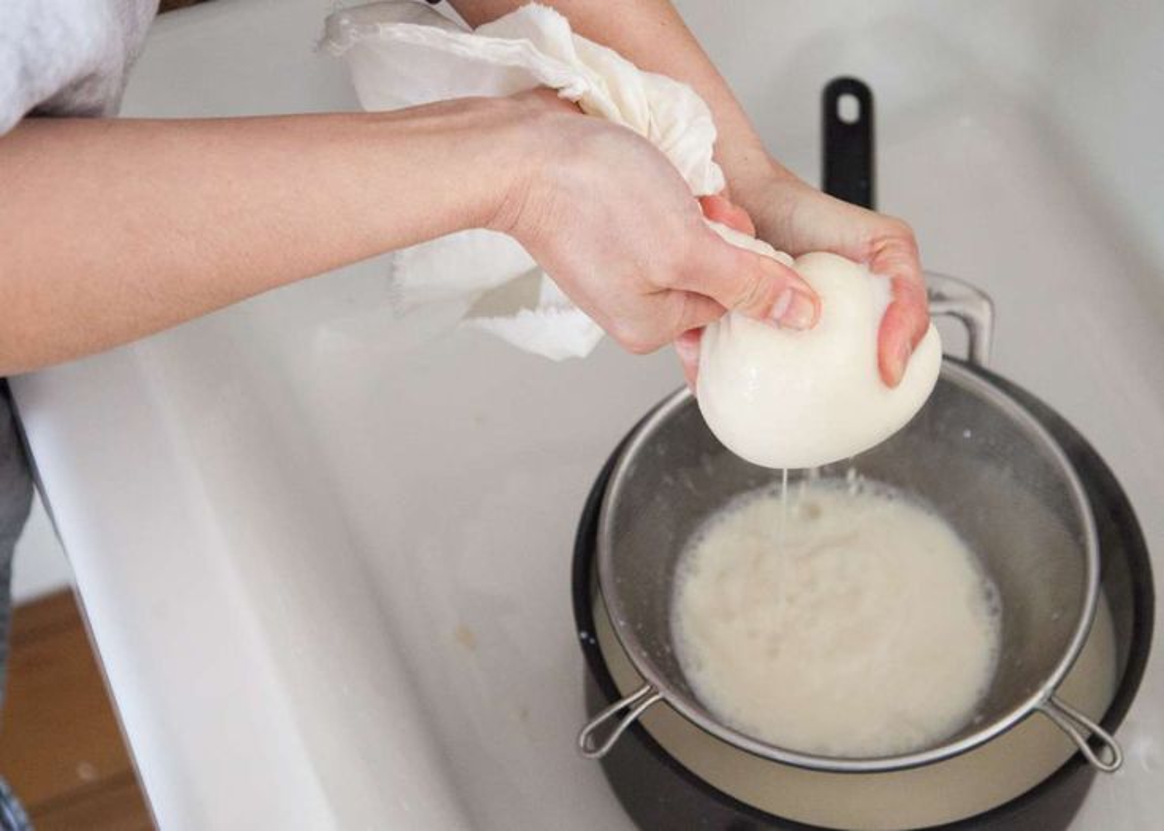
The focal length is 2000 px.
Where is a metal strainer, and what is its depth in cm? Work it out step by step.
Pixel: (916, 461)
Endpoints: (597, 561), (1091, 537)
Span in the image = sqrt((1091 - 597)^2 + (561 - 537)^2) = 495 px
True span ≈ 21.0 cm
Distance = focal length * true span / span in the image = 2000 * 21.0 / 495 = 84.8 cm
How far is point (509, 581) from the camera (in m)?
0.924
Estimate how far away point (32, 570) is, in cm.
112.4
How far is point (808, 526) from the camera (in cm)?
87.9
